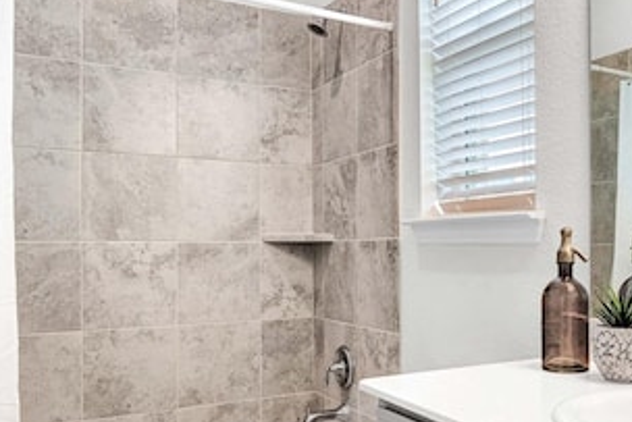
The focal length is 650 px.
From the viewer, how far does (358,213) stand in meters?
2.52

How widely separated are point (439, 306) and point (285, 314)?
3.29 ft

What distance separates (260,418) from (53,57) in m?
1.59

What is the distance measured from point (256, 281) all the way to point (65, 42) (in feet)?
3.69

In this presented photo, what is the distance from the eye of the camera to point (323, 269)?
282cm

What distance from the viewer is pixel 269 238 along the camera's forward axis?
276 centimetres

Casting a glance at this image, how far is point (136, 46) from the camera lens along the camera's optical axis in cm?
270

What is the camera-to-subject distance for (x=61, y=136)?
8.53 ft

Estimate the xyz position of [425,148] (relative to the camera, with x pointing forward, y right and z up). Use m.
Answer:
(2.11, 0.36, 0.20)

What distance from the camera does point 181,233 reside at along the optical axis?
2.72m

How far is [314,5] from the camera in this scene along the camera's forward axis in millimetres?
3002

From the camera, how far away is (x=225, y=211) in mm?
2783

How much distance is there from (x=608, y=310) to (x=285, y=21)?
2087 millimetres

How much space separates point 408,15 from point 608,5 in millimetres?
898

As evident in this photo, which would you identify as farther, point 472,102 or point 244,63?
point 244,63

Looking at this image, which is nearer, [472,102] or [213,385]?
[472,102]

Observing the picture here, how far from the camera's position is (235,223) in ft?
9.17

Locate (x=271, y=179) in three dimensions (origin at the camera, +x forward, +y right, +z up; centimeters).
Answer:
(286, -17, 13)

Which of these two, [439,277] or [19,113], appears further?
[19,113]

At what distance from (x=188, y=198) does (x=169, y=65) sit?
0.52m

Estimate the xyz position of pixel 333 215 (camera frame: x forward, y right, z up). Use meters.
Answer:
(2.73, 0.09, -0.02)
